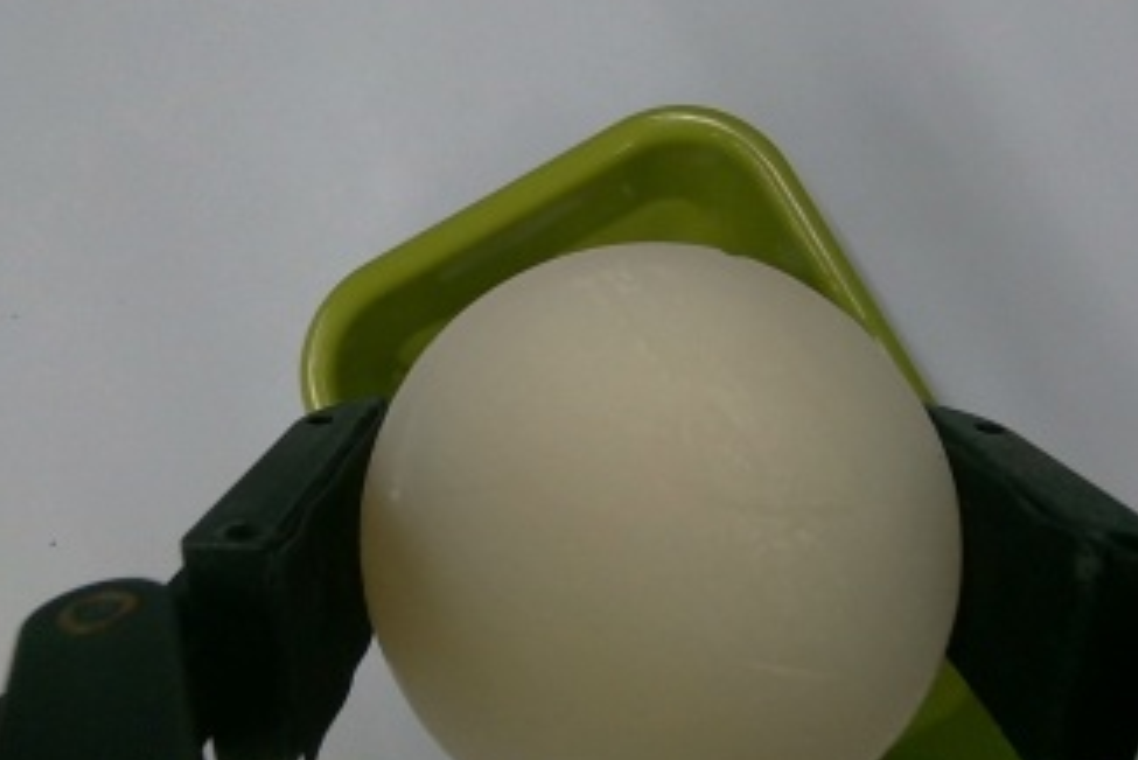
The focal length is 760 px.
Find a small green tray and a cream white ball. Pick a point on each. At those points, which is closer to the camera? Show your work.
Small green tray: pixel (677, 176), depth ≈ 14.1 cm
Cream white ball: pixel (663, 513), depth ≈ 6.9 cm
Depths: 6.9 < 14.1
Answer: cream white ball
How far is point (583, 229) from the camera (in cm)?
14.6
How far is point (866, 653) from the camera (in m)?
0.070
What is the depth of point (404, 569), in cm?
7.6
